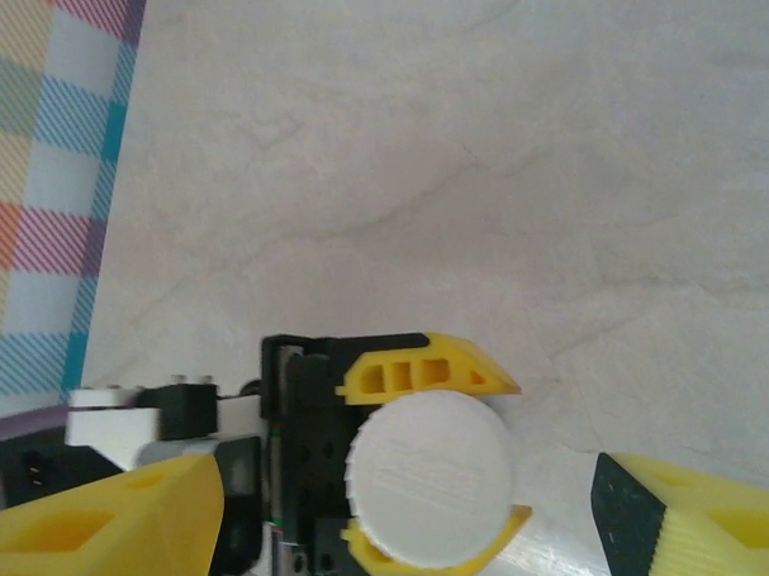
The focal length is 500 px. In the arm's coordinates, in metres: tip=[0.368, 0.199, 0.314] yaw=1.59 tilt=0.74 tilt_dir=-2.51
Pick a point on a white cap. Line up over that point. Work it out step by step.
White cap: at (428, 472)
Going straight down, the gripper lands at: (461, 452)
Gap right in the image ≈ -0.008 m
Gap up in the image ≈ -0.005 m
Image right, in the arm's axes = (cos(yaw), sin(yaw)) = (cos(1.59), sin(1.59)) = (-0.019, 1.000)
Image up, in the arm's axes = (-sin(yaw), cos(yaw)) = (-1.000, -0.019)
Move = gap right × image right + gap up × image up = -0.008 × (-0.019, 1.000) + (-0.005) × (-1.000, -0.019) = (0.005, -0.008) m
New position = tip + move = (0.368, 0.199) + (0.005, -0.008) = (0.373, 0.191) m
Length of the move = √(0.005² + (-0.008)²) = 0.009 m
Lined up before moving (within 0.02 m)? 0.009 < 0.02, so yes
